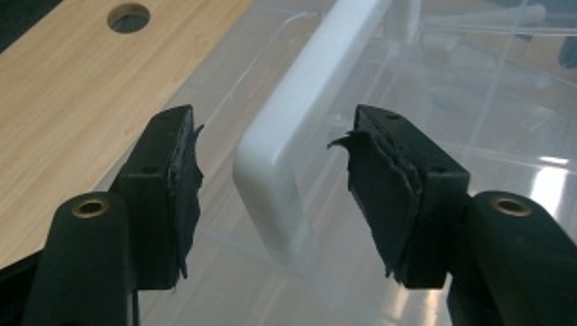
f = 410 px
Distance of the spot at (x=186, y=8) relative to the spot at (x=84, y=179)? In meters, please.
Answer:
I'd say 0.233m.
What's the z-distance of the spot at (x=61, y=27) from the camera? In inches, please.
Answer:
17.1in, roughly.
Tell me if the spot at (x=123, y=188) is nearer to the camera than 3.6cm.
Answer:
no
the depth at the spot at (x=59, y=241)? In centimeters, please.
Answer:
Close to 6.2cm.
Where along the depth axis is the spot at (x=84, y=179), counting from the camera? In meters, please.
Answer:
0.359m.
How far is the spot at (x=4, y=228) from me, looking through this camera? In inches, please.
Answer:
I'd say 13.0in.
